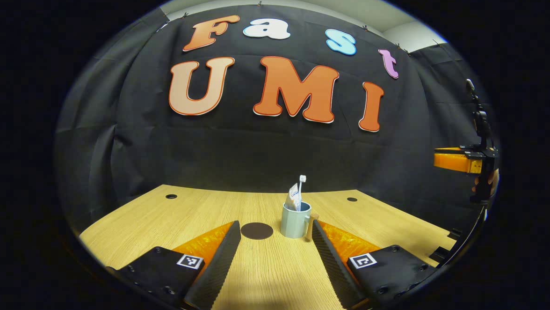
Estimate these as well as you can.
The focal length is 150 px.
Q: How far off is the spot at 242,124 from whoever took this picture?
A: about 0.574 m
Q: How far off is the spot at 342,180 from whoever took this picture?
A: about 0.740 m
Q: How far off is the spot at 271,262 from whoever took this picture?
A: about 0.256 m
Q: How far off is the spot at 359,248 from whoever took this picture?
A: about 0.077 m
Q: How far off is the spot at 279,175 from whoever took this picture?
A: about 0.667 m
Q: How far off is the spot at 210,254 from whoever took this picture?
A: about 0.077 m
